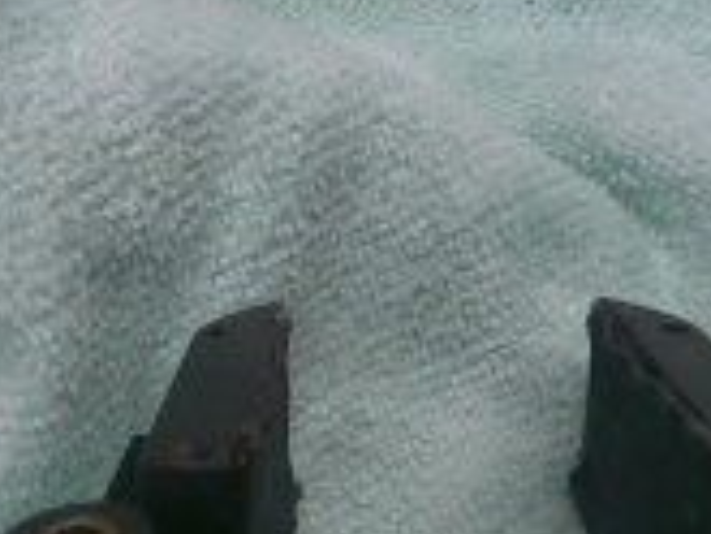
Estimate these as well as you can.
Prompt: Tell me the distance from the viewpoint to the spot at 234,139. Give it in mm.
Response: 100 mm

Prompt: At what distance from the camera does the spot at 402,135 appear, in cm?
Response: 10.4 cm

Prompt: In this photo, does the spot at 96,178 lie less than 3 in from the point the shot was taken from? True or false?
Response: false

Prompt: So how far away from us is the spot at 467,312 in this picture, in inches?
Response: 4.1 in

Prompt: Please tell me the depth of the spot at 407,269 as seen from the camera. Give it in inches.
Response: 4.1 in

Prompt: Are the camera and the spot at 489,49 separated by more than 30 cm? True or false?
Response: false

